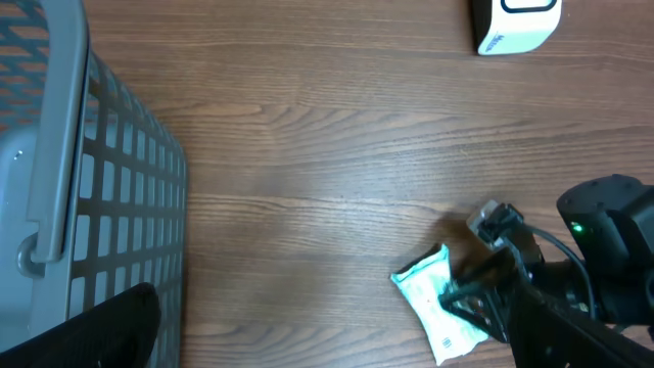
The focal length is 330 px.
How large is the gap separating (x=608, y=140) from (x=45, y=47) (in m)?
0.672

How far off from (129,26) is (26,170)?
0.229m

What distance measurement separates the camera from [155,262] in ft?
1.026

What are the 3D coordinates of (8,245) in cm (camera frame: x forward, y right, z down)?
(39.3, -38.3, 7.3)

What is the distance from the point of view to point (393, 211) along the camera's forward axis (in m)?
0.436

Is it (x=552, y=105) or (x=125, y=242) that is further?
(x=552, y=105)

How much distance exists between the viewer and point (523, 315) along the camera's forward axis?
8.1 cm

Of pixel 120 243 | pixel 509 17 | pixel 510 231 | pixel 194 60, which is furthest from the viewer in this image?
pixel 194 60

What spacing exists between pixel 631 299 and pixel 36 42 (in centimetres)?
54.2

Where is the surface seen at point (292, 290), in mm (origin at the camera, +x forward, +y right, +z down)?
(419, -46, 134)

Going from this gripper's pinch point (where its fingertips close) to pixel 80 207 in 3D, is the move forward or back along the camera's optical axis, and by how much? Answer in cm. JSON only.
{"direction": "forward", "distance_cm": 10.0}

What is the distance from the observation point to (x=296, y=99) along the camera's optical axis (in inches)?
17.69

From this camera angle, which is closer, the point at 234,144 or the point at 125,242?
the point at 125,242

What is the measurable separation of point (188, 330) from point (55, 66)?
1.130 feet

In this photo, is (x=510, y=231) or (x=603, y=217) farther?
(x=510, y=231)

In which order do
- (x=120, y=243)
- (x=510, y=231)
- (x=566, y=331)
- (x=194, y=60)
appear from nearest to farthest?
(x=566, y=331), (x=120, y=243), (x=510, y=231), (x=194, y=60)

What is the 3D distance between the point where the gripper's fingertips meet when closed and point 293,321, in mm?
351

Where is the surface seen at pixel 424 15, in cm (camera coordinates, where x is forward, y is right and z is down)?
(47.2, 13.6, -24.2)

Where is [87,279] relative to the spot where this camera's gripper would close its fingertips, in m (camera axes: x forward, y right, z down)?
(0.106, -0.147, 0.024)

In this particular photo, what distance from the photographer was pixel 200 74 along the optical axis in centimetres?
44.9

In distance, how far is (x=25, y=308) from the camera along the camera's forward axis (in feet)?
1.272

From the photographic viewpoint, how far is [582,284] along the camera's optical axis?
28.4 cm

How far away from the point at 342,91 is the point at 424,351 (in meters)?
0.354

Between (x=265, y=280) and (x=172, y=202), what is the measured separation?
0.149 metres

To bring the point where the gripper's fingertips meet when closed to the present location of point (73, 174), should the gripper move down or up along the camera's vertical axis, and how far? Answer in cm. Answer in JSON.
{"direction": "up", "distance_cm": 3.9}

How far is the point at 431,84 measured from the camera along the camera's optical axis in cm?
46.0

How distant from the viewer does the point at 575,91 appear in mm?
467
